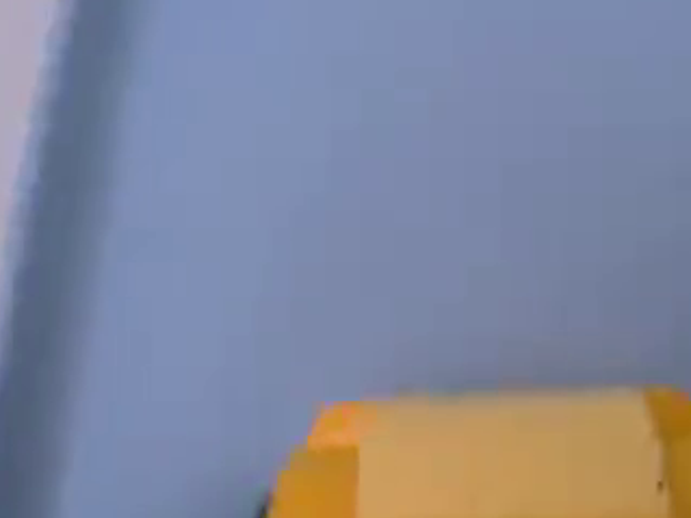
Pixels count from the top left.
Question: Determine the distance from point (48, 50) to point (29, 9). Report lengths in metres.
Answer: About 0.010 meters.

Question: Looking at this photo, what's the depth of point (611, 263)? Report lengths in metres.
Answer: About 0.124 meters.

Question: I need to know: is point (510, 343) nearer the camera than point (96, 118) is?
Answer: Yes.

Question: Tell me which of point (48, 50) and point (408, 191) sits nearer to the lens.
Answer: Point (408, 191).

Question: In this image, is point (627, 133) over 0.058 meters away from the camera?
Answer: Yes.

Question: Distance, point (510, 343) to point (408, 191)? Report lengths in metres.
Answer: About 0.029 meters.

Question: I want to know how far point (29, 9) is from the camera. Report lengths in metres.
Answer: About 0.161 meters.

